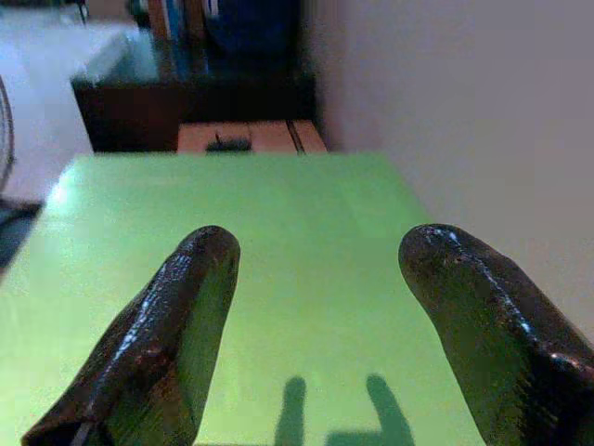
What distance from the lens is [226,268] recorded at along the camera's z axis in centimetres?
9.2

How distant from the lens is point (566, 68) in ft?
0.864

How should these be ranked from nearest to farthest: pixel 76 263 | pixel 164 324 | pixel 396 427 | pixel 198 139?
pixel 164 324 → pixel 396 427 → pixel 76 263 → pixel 198 139

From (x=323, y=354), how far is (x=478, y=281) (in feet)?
0.736

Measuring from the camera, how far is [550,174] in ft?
0.923

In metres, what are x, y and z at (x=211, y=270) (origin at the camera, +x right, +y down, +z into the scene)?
(-0.018, 0.011, 0.078)

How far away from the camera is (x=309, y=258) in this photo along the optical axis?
0.359 metres

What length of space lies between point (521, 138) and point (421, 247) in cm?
27.2

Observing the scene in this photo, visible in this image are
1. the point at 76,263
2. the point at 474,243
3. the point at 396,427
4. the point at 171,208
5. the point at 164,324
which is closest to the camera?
the point at 164,324

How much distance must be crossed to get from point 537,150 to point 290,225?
230 mm

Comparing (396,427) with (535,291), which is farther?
(396,427)

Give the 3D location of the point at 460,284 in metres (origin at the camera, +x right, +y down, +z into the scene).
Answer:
(0.034, 0.013, 0.077)

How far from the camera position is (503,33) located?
0.317m

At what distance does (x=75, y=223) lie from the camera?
1.244 feet

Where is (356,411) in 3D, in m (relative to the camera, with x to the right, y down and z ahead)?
(0.040, 0.126, 0.248)

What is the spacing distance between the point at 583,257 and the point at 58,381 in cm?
37.1

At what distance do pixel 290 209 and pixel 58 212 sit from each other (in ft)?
0.800

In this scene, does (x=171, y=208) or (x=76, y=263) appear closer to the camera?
(x=76, y=263)

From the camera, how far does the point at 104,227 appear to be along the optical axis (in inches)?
14.84

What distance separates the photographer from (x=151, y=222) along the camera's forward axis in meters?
0.388

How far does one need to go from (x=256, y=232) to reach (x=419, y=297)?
0.296m

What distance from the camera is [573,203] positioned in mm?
266

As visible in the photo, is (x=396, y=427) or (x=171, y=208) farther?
(x=171, y=208)
